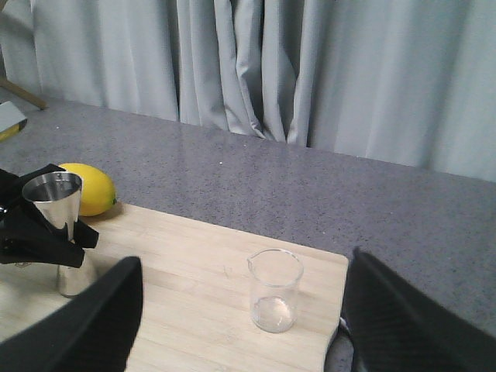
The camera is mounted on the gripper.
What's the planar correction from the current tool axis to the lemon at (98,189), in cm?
left 17.9 cm; down 10.3 cm
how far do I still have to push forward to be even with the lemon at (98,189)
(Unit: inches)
about 12.9 in
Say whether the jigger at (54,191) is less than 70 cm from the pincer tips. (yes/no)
yes
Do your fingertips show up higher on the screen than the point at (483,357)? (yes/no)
yes
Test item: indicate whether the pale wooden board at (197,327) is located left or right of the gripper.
left
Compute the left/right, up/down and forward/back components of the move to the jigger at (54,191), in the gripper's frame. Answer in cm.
left 17.2 cm; down 6.0 cm; forward 21.8 cm
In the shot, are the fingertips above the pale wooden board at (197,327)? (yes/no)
yes
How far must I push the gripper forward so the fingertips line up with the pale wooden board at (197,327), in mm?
about 179 mm
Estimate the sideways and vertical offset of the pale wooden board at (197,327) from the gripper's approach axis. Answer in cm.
left 4.7 cm; down 17.8 cm
